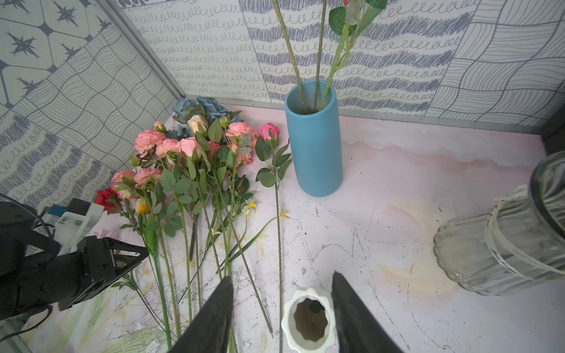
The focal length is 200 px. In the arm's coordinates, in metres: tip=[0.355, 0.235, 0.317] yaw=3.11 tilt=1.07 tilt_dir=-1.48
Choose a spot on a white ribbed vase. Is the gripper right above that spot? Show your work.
White ribbed vase: at (308, 321)
Going straight down, the gripper lands at: (308, 300)
Offset right in the picture ≈ -0.002 m
Offset up in the picture ≈ -0.016 m
Picture right, in the arm's axes = (cos(yaw), sin(yaw)) = (cos(3.11), sin(3.11)) = (-1.000, 0.032)
Picture up, in the arm's axes = (-sin(yaw), cos(yaw)) = (-0.032, -1.000)
Move = offset right × picture right + offset up × picture up = -0.002 × (-1.000, 0.032) + (-0.016) × (-0.032, -1.000) = (0.003, 0.016) m
New position = tip + move = (0.355, 0.235) + (0.003, 0.016) = (0.358, 0.251) m
Distance to move = √(0.003² + 0.016²) = 0.016 m
Lined up (within 0.02 m)? 0.016 < 0.02, so yes
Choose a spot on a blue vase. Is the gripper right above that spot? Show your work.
Blue vase: at (315, 146)
Going straight down, the gripper lands at: (308, 300)
Offset right in the picture ≈ 0.023 m
Offset up in the picture ≈ 0.183 m
Picture right, in the arm's axes = (cos(yaw), sin(yaw)) = (cos(3.11), sin(3.11)) = (-1.000, 0.032)
Picture up, in the arm's axes = (-sin(yaw), cos(yaw)) = (-0.032, -1.000)
Move = offset right × picture right + offset up × picture up = 0.023 × (-1.000, 0.032) + 0.183 × (-0.032, -1.000) = (-0.029, -0.182) m
New position = tip + move = (0.355, 0.235) + (-0.029, -0.182) = (0.326, 0.053) m
Distance to move = √((-0.029)² + (-0.182)²) = 0.184 m
Lined up (within 0.02 m)? 0.184 ≥ 0.02, so no
